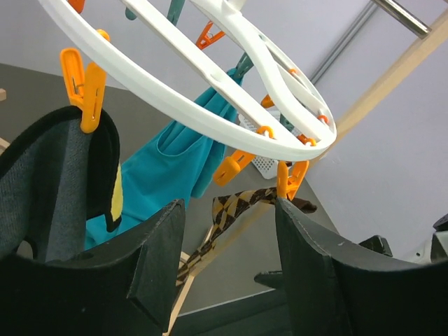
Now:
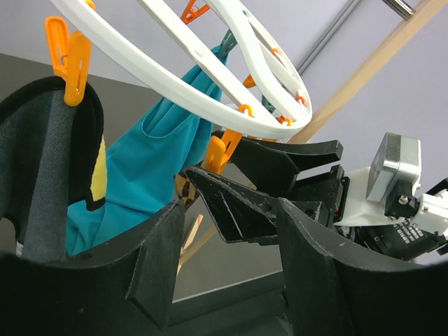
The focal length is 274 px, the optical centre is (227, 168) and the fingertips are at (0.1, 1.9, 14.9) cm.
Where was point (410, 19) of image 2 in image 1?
[426, 38]
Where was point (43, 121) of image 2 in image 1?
[61, 149]
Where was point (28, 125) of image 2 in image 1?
[46, 154]
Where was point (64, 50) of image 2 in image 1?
[79, 79]
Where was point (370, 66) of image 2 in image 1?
[383, 86]
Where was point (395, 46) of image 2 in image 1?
[409, 66]
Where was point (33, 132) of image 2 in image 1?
[51, 160]
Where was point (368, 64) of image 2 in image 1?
[381, 84]
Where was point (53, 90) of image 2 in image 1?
[69, 120]
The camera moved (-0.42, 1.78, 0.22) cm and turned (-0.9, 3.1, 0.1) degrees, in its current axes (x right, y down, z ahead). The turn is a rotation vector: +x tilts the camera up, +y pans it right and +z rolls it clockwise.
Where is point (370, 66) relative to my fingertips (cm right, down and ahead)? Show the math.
Same point in image 1: (383, 86)
Lens distortion: small
Corrected for the turn = (383, 86) rotated by (0.9, -3.1, -0.1) degrees = (364, 83)
Shift in y = 83 - 66 = 17 px
Pixels from centre = 83 - 168 = -85 px
Depth = (focal length × move down - pixels from centre × move ahead) / shift = (274 × 1.78 - (-85) × 0.22) / 17 = (487.72 - (-18.7)) / 17 = 506.42 / 17 = 29.8 cm
Right of the camera ≈ 15.7 cm
Down from the camera ≈ -11.2 cm
From the fingertips = (right, down, depth) - fingertips = (15.7, -11.2, 29.8) - (0.1, 1.9, 14.9) = (15.6, -13.1, 14.9) cm
Between the fingers? no
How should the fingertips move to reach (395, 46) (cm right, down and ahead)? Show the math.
Same point in image 1: (409, 66)
Lens distortion: small
Corrected for the turn = (409, 66) rotated by (0.9, -3.1, -0.1) degrees = (389, 64)
Shift in y = 64 - 46 = 18 px
Pixels from centre = 64 - 168 = -104 px
Depth = (focal length × move down - pixels from centre × move ahead) / shift = (274 × 1.78 - (-104) × 0.22) / 18 = (487.72 - (-22.88)) / 18 = 510.6 / 18 = 28.4 cm
Right of the camera ≈ 17.6 cm
Down from the camera ≈ -12.8 cm
From the fingertips = (right, down, depth) - fingertips = (17.6, -12.8, 28.4) - (0.1, 1.9, 14.9) = (17.5, -14.7, 13.5) cm
Between the fingers? no
